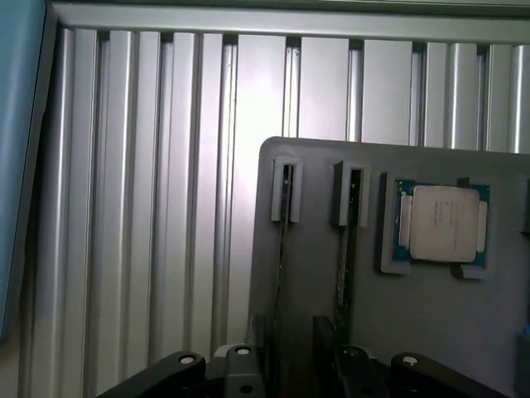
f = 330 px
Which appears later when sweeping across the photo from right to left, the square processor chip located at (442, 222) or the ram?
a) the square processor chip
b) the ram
b
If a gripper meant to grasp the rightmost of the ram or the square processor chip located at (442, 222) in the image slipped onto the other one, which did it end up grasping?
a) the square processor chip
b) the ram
b
